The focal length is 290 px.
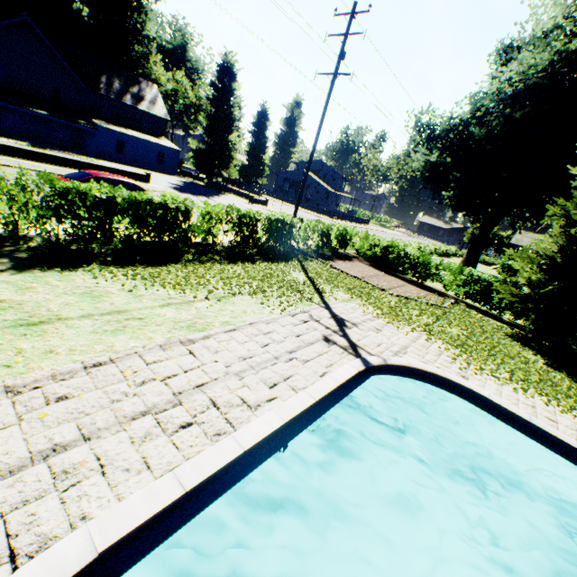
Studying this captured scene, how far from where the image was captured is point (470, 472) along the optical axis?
7.27m

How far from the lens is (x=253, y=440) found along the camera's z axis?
3.90 metres

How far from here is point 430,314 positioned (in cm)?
1216

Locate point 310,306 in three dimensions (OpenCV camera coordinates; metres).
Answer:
(0.70, 0.56, 9.17)

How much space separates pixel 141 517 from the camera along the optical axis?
2.75 m

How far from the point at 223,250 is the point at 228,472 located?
31.7ft

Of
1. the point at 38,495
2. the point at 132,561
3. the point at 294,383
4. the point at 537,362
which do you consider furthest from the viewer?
the point at 537,362

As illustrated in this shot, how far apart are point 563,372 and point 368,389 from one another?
7814mm

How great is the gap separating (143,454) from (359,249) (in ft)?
61.1

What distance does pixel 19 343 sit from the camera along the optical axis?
4363 mm

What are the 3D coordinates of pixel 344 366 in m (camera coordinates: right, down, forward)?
(1.23, 1.70, 6.30)

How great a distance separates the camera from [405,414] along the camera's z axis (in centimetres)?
779

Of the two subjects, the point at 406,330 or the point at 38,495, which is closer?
the point at 38,495

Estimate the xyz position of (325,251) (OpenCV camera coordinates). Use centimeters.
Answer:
(245, -245, 1889)

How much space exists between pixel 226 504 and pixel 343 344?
4.27m

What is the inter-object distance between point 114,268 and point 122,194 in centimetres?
274

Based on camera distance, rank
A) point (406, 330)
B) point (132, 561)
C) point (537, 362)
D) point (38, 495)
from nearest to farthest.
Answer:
1. point (38, 495)
2. point (132, 561)
3. point (406, 330)
4. point (537, 362)

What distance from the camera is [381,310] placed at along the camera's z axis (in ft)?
35.2

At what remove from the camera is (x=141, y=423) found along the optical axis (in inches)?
146

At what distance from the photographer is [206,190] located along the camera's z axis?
33.5 m

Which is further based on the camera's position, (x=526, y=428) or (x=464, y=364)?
(x=464, y=364)

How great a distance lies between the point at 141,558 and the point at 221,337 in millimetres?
3512

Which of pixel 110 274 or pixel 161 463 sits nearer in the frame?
pixel 161 463
